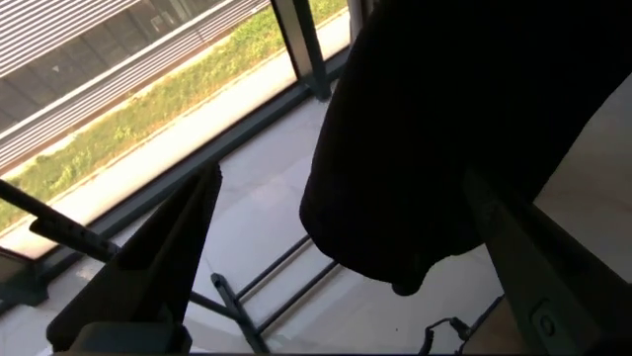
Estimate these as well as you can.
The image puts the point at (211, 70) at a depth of 3.01 meters.
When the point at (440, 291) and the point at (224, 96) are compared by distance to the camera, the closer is the point at (440, 291).
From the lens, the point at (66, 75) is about 2.52 meters away.
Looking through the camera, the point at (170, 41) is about 2.80 meters away.
